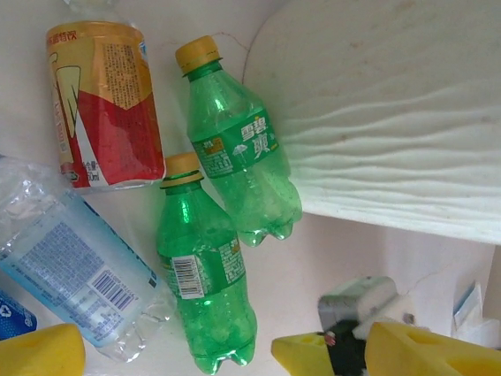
Pushing the red-and-gold labelled bottle at [104, 106] from its right side in the image, would it travel toward the edge or the middle of the photo?
Answer:
the edge
The red-and-gold labelled bottle at [104, 106] lands on which side, left or right, if the image is flipped top-to-bottom?
Answer:
left
